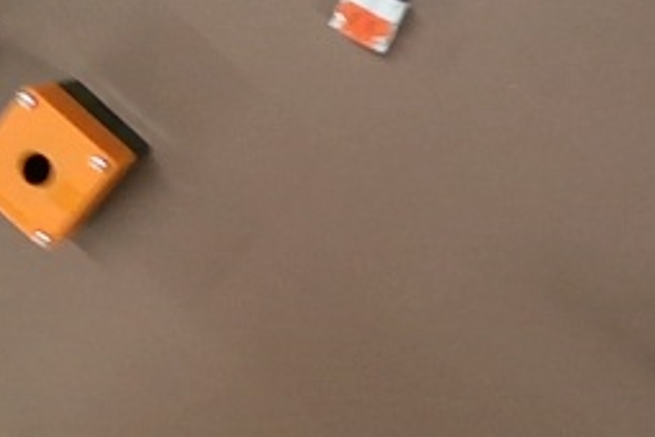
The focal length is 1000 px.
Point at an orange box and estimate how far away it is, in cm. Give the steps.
Pixel: (57, 152)
Opposite edges: (4, 115), (99, 201)
Span in the image = √((99 − 4)² + (201 − 115)²) = 128 px
Real span ≈ 7.7 cm
Distance from the camera = focal length × real span ÷ span in the image = 1000 × 7.7 ÷ 128 = 60.2 cm
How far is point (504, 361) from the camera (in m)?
0.69
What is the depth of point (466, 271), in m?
0.68
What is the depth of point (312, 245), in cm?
68.0
